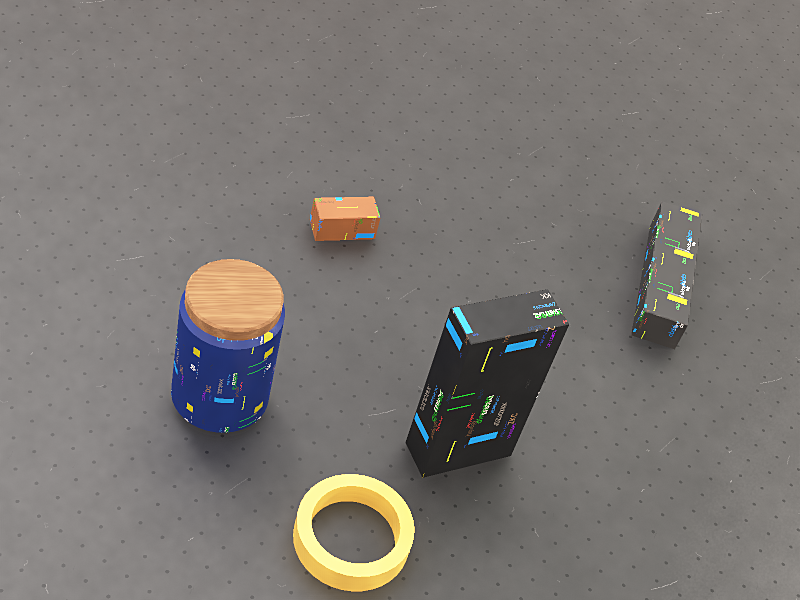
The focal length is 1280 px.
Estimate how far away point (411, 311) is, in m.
1.285
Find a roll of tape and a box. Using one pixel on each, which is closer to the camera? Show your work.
Roll of tape: pixel (339, 568), depth ≈ 104.6 cm
Box: pixel (344, 218), depth ≈ 130.9 cm
Compare the depths: 104.6 < 130.9
Closer to the camera: roll of tape
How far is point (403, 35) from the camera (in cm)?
159.6
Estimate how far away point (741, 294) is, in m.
1.397
